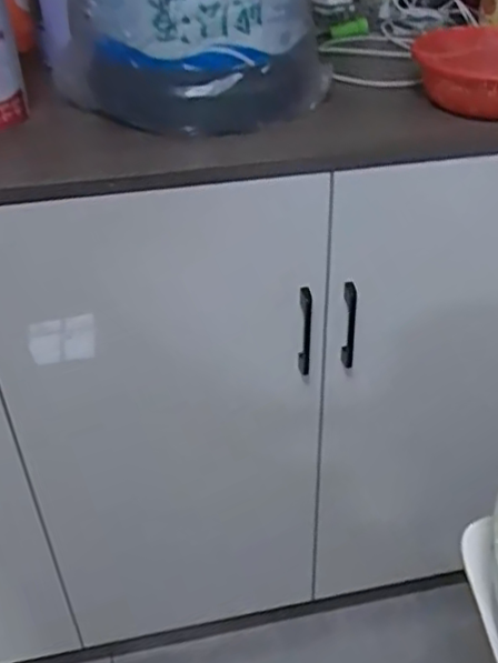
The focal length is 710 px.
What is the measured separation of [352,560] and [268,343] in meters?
0.481

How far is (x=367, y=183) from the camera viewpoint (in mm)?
733

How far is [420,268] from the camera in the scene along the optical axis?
809mm

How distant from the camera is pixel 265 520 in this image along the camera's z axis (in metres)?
1.118

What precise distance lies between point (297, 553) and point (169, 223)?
0.636 metres

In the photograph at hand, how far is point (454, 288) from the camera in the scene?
0.839 meters

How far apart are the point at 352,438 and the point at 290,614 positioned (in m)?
0.443

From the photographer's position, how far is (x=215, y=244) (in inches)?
30.84

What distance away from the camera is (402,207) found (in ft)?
2.469

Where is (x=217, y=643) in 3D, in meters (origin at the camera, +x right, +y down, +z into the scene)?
(-0.054, 0.534, 1.230)

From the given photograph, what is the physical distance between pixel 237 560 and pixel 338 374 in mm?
424

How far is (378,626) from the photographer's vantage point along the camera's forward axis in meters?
1.247

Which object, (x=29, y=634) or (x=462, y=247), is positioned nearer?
(x=462, y=247)

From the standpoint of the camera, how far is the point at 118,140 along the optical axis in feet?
2.515

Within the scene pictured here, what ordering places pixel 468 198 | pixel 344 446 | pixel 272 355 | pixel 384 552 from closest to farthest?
pixel 468 198, pixel 272 355, pixel 344 446, pixel 384 552

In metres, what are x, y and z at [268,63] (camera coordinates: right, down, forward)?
(0.020, -0.270, 0.715)

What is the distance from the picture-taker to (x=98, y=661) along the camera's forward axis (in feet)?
3.896

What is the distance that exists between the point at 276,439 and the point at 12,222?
0.472 metres

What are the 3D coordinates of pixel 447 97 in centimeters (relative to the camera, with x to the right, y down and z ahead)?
(21.7, -25.6, 76.7)

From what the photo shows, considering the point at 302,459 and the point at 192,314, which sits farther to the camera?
the point at 302,459

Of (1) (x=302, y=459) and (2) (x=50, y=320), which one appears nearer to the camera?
(2) (x=50, y=320)

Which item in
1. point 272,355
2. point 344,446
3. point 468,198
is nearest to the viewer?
point 468,198

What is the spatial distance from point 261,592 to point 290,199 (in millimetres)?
720
